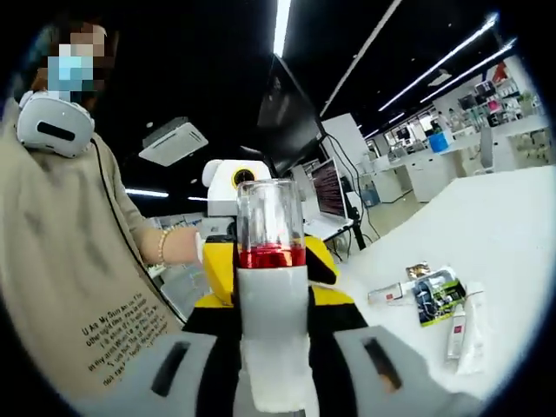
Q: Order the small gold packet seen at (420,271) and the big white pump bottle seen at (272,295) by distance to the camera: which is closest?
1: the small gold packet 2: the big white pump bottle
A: 2
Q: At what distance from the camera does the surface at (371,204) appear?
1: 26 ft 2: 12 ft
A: 2
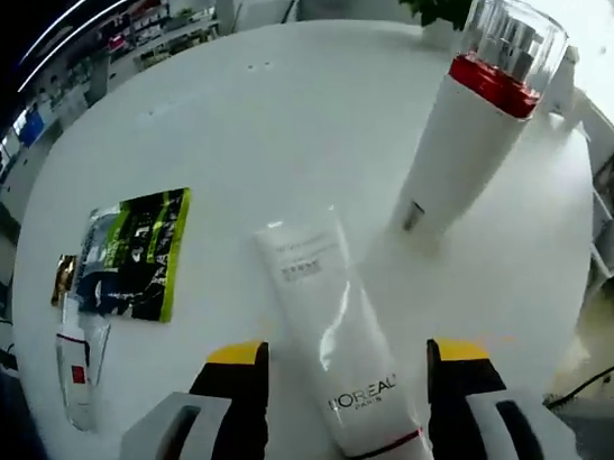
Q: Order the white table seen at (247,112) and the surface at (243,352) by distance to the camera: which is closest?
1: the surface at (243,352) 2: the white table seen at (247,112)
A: 1
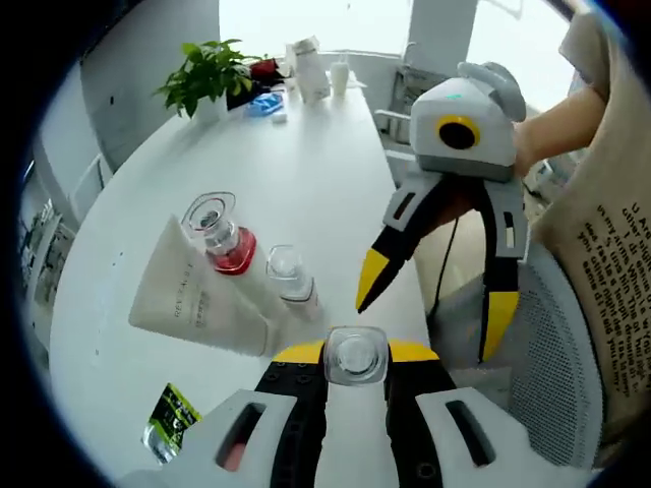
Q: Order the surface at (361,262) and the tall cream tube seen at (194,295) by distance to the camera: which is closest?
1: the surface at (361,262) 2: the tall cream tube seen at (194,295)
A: 2
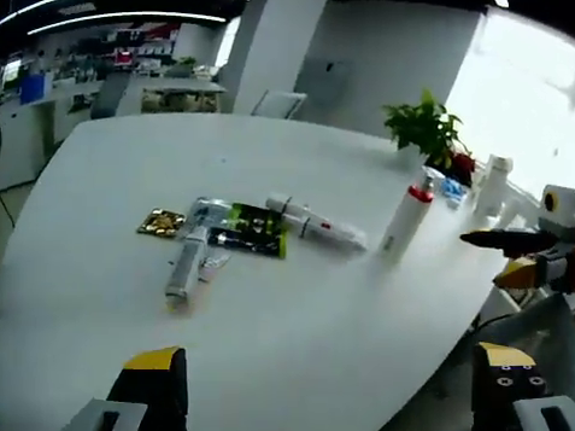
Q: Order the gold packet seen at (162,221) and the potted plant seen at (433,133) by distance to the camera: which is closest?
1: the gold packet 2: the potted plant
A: 1
